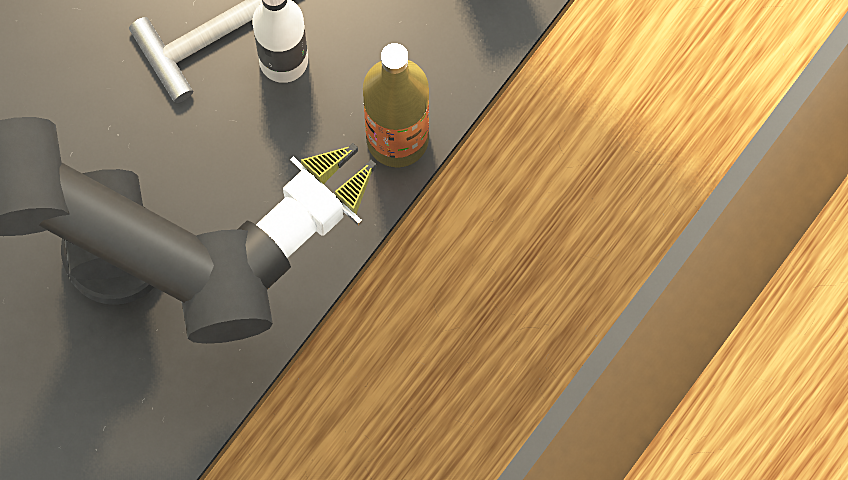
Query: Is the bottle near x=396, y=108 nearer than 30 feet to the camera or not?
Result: yes
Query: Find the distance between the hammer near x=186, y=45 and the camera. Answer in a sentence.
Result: Its depth is about 11.7 feet.
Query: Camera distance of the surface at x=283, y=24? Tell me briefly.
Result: Depth: 11.2 feet.
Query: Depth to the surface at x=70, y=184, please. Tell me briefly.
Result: 10.4 feet from the camera.
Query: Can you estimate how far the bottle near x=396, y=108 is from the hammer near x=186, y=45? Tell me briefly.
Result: Somewhere around 1.1 feet.
